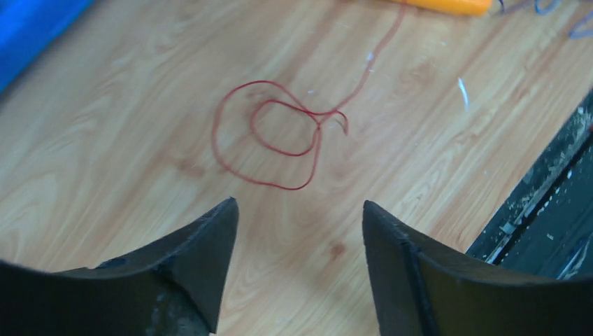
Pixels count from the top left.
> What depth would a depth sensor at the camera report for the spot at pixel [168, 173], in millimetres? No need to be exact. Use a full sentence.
The distance from the camera to the spot at pixel [168, 173] is 291 mm.
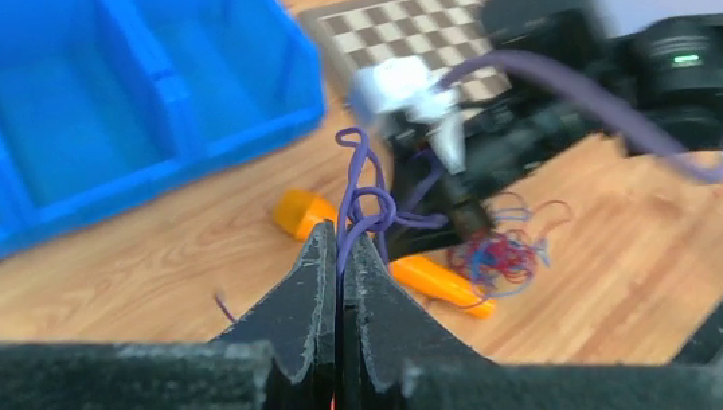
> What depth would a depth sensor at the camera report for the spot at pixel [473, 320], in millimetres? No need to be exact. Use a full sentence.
The distance from the camera to the spot at pixel [473, 320] is 590 mm.
